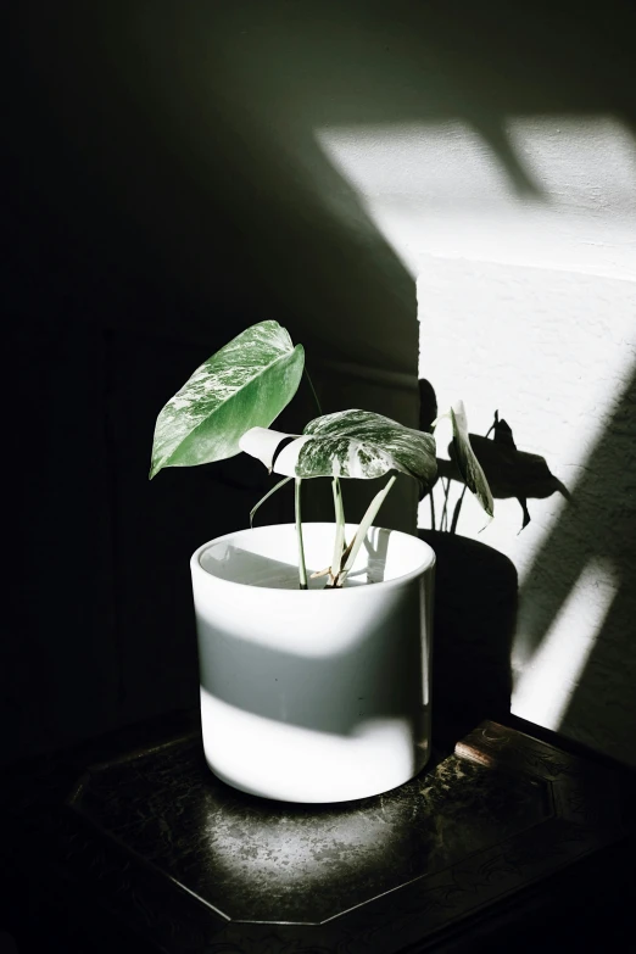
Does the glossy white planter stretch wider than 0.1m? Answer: yes
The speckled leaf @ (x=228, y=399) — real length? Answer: 0.136m
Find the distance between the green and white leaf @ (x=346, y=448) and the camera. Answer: 0.856m
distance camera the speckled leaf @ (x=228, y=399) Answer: 0.967m
